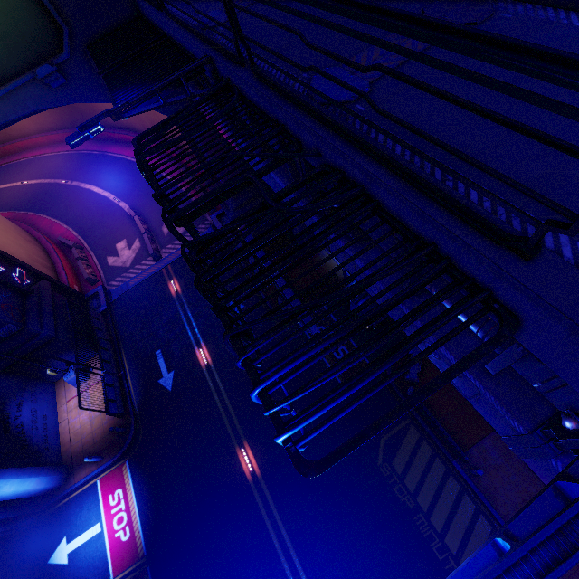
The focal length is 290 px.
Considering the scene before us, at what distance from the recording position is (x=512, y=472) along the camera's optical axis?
11391 millimetres

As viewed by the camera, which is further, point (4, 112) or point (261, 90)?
point (4, 112)

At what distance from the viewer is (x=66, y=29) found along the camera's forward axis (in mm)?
8609

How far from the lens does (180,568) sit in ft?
41.8

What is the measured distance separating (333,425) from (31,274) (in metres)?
20.5

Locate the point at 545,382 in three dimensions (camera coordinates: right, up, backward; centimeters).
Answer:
(273, -99, -309)

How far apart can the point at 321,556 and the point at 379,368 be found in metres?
13.8

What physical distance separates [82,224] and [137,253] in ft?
28.6

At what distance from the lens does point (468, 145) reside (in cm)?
312

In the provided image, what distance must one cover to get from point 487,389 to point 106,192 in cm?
3439

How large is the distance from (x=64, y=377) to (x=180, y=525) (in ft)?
36.5

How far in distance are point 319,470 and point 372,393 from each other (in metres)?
0.73

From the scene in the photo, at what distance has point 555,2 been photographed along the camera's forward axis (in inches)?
152

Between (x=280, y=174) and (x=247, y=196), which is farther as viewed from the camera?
(x=247, y=196)

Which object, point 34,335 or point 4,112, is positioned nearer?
point 4,112

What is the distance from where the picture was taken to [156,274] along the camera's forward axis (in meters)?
21.7

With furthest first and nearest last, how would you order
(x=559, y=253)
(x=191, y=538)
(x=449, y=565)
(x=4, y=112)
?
(x=191, y=538), (x=449, y=565), (x=4, y=112), (x=559, y=253)

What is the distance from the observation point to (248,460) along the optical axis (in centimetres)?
1406

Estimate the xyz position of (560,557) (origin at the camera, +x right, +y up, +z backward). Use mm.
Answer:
(1412, -1398, -1509)

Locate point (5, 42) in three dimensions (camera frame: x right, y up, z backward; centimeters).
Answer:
(-814, 708, -831)

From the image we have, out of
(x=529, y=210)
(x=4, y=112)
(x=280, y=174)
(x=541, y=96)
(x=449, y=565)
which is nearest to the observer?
(x=541, y=96)

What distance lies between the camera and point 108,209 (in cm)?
2738

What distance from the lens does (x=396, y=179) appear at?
295cm
